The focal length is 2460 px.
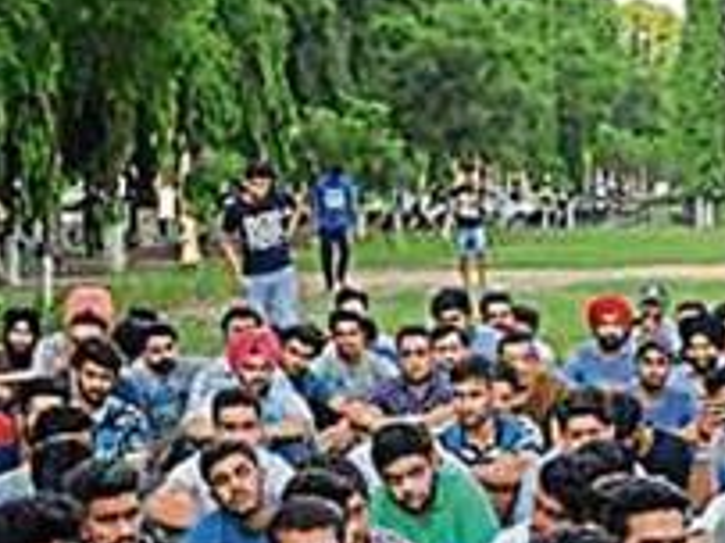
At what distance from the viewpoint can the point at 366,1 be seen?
3742 centimetres

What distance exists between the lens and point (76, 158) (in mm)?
25336

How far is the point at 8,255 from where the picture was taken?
2627 cm

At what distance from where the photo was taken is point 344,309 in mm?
10847

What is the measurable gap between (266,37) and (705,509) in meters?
19.0

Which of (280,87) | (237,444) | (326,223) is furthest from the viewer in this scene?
(280,87)

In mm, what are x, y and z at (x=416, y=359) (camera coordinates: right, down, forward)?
(223, 365, 10288)

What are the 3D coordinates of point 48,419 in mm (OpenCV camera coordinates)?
(-1052, 501, 8483)

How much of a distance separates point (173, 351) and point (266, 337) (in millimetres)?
390

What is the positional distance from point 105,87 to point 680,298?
5533mm

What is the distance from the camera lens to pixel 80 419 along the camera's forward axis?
8.53 meters

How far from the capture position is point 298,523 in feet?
18.9

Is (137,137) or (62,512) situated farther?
(137,137)

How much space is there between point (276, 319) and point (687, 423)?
672 cm

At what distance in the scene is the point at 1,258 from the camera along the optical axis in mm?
26184

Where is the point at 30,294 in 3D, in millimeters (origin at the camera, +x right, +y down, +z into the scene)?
(-3210, 229, 24527)

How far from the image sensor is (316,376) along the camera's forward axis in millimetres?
10677

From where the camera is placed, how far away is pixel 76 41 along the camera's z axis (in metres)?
20.9

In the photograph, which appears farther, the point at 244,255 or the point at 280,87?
the point at 280,87

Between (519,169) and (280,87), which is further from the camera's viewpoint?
(519,169)

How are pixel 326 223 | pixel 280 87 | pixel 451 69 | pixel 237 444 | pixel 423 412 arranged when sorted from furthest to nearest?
pixel 451 69 → pixel 280 87 → pixel 326 223 → pixel 423 412 → pixel 237 444

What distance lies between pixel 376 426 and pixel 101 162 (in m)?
16.7

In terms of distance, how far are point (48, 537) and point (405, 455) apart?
1.89m
